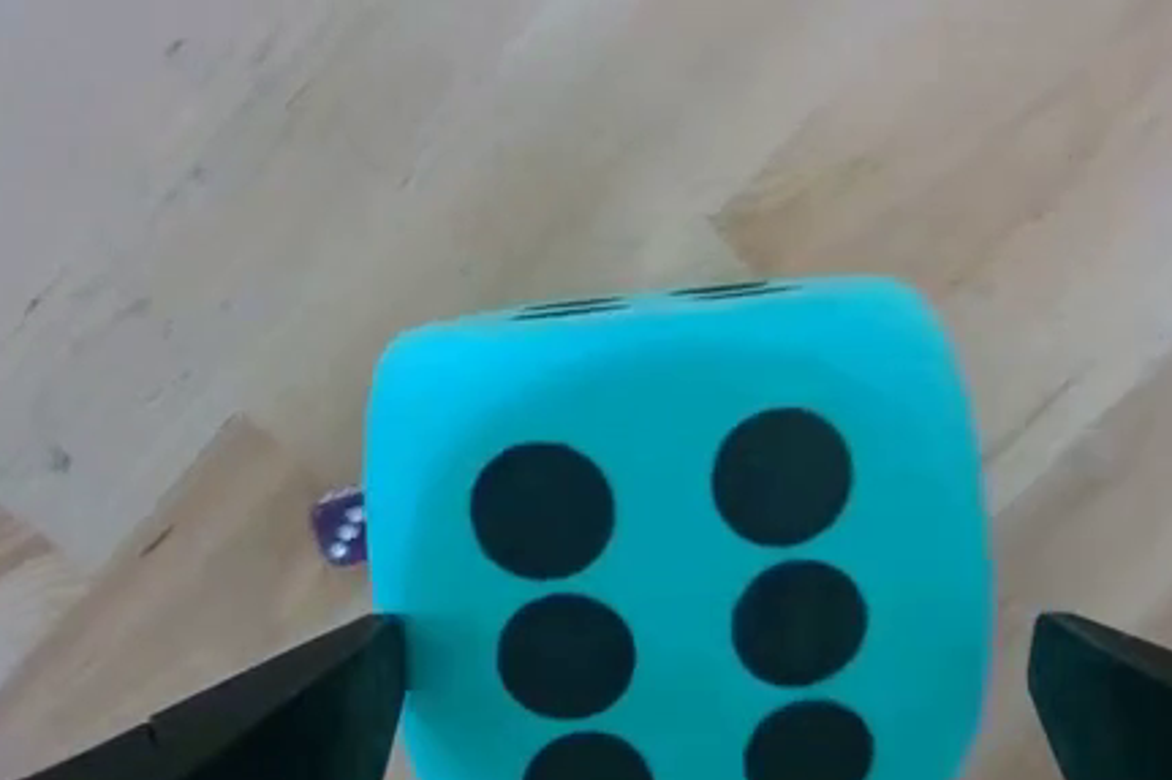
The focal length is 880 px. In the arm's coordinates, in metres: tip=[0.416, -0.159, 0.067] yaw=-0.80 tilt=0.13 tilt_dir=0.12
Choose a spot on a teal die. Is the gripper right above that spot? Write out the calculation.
Teal die: at (675, 582)
Spot straight below the gripper: (718, 635)
Error right in the image ≈ -0.005 m
Error up in the image ≈ 0.006 m
Image right, in the arm's axes = (cos(yaw), sin(yaw)) = (cos(-0.80), sin(-0.80)) = (0.697, -0.717)
Image up, in the arm's axes = (-sin(yaw), cos(yaw)) = (0.717, 0.697)
Move = error right × image right + error up × image up = -0.005 × (0.697, -0.717) + 0.006 × (0.717, 0.697) = (0.001, 0.008) m
Goal = tip + move = (0.416, -0.159) + (0.001, 0.008) = (0.417, -0.151) m
Distance to move = √(0.001² + 0.008²) = 0.008 m
Lined up (within 0.02 m)? 0.008 < 0.02, so yes
